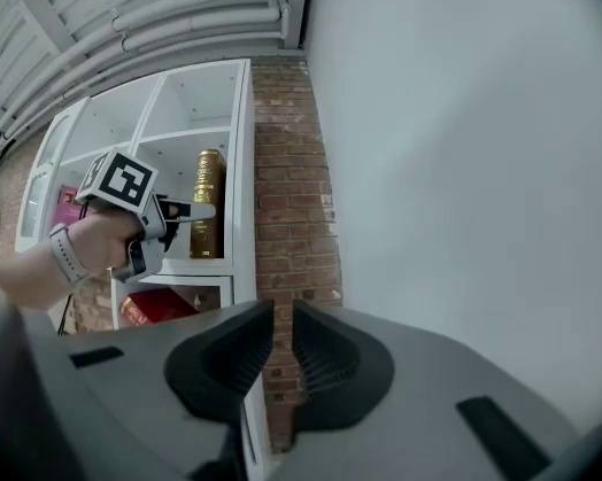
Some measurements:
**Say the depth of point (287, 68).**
roughly 0.736 meters

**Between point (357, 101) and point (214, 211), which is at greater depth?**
point (357, 101)

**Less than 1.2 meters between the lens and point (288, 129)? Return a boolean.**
true

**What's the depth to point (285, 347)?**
roughly 0.590 meters

